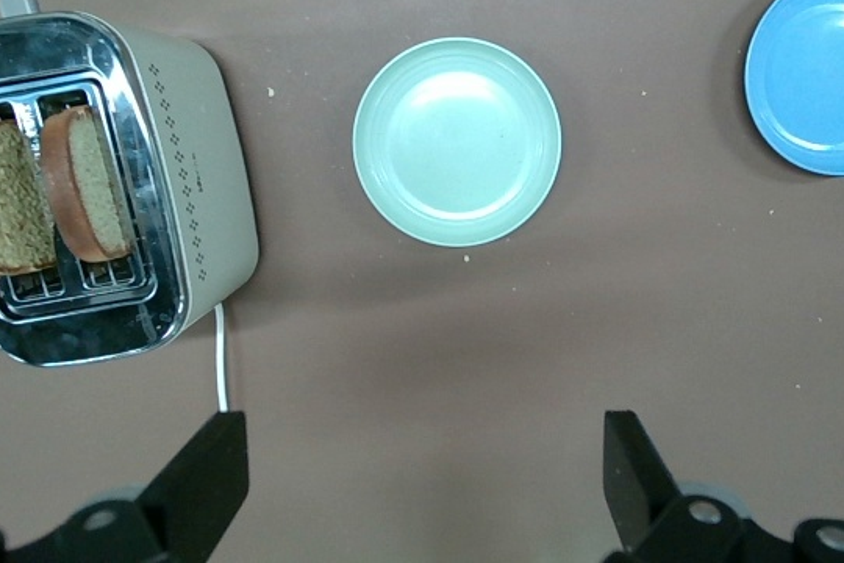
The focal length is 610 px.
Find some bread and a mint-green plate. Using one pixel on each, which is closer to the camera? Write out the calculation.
Bread: pixel (88, 210), depth ≈ 39.2 cm
Mint-green plate: pixel (455, 125), depth ≈ 59.4 cm
Depths: 39.2 < 59.4
Closer to the camera: bread
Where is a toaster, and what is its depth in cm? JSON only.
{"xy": [32, 63], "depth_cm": 41.0}
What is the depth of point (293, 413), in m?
0.643
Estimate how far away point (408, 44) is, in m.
0.591
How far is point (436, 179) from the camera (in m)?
0.601
